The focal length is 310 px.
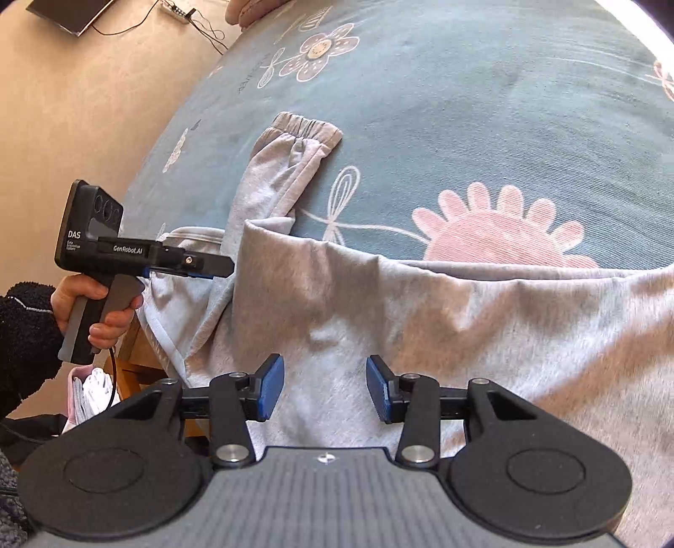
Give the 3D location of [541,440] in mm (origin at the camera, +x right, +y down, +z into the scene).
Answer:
(49, 35, 53)

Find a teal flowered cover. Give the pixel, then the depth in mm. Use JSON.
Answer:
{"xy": [464, 106], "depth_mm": 201}

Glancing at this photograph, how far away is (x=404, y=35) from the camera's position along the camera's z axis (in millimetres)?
278

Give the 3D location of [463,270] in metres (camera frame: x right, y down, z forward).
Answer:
(0.074, -0.010, 0.159)

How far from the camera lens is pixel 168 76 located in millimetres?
1233

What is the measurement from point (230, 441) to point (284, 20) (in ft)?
3.079

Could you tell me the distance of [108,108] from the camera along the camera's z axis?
1103 millimetres

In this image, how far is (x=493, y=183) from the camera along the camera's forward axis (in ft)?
0.567

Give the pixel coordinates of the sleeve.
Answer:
(278, 177)

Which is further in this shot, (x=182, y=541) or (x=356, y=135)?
(x=356, y=135)

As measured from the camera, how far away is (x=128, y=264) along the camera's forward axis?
22.0 centimetres

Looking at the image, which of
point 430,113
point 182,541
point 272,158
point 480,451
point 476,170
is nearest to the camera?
point 182,541

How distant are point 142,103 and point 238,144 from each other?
1346 mm

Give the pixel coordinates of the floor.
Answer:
[84,106]

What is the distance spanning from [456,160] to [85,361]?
1.252 ft

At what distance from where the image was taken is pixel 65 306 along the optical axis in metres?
0.231

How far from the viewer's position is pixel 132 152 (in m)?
1.294

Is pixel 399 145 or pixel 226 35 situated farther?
pixel 226 35

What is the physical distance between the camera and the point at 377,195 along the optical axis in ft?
0.750

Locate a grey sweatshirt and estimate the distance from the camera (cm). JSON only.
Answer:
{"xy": [464, 320], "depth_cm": 14.9}

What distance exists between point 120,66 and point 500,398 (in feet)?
6.123
